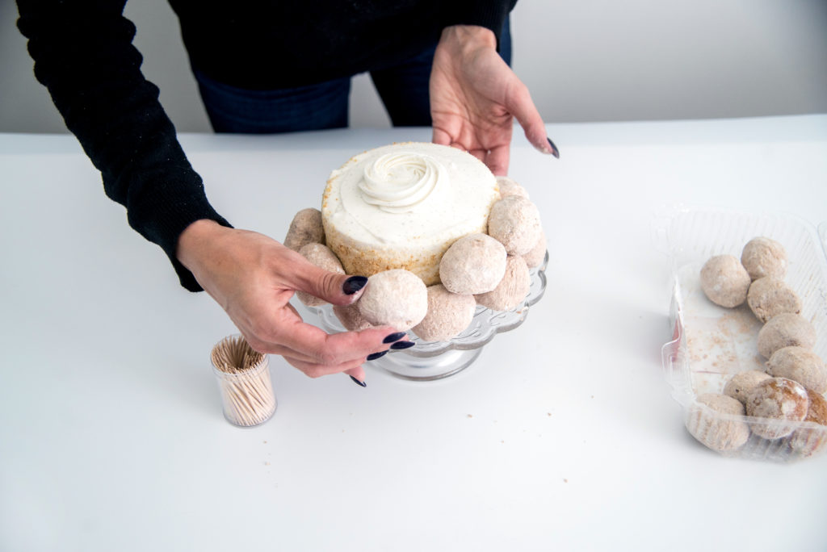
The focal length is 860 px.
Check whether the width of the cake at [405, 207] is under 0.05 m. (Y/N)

N.

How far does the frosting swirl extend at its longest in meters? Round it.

Approximately 0.07 m.

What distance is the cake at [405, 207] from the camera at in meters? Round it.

Approximately 0.63 m.

